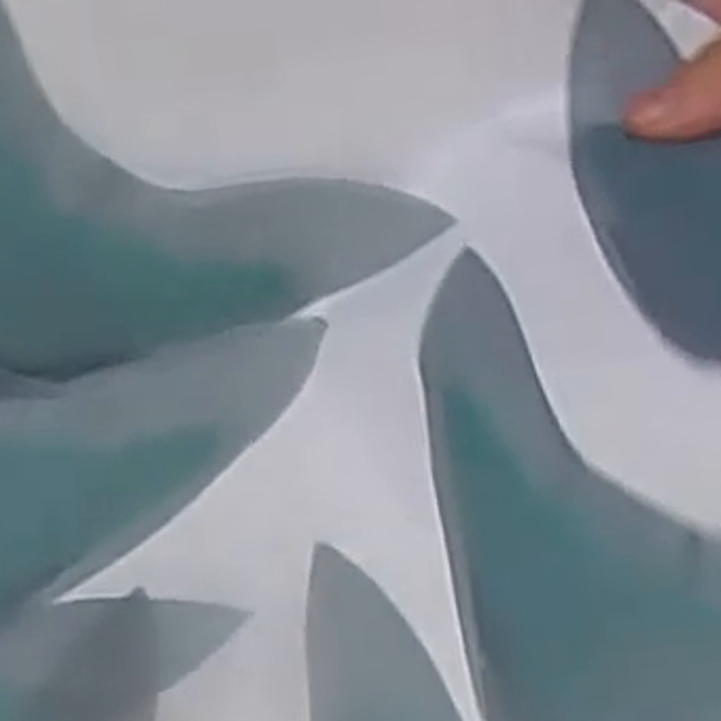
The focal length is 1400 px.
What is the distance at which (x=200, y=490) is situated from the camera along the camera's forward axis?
0.406 m

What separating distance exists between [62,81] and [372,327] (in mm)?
113

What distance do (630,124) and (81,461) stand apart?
0.184 m

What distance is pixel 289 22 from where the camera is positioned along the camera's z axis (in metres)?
0.397

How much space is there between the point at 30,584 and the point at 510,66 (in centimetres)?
20.2

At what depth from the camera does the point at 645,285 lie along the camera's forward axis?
35.5 cm

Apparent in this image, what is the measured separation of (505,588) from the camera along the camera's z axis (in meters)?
0.375

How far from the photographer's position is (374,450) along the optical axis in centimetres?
40.0

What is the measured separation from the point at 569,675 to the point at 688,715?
33 millimetres

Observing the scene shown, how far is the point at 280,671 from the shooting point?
38.4 cm

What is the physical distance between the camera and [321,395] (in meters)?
0.411

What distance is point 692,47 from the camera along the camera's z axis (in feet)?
1.326

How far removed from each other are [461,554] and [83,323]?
13.1 centimetres

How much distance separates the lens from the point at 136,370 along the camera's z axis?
415 mm

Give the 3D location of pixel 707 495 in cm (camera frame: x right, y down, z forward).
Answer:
(8.3, 3.2, 33.7)

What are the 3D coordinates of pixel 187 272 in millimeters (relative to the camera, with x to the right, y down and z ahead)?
(-51, -26, 414)

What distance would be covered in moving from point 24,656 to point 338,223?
0.507ft

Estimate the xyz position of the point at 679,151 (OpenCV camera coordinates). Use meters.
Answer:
(0.086, -0.056, 0.388)
